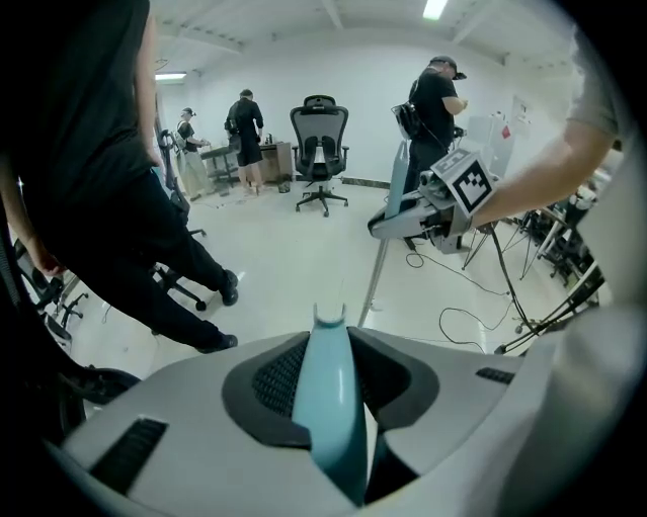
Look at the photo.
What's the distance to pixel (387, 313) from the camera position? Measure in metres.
0.82 metres
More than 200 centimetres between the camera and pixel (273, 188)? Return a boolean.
true
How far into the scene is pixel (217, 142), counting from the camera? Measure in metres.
2.36 metres
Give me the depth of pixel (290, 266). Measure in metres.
1.11 metres
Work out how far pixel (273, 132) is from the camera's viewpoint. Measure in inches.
87 inches
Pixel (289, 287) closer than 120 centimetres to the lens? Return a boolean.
true
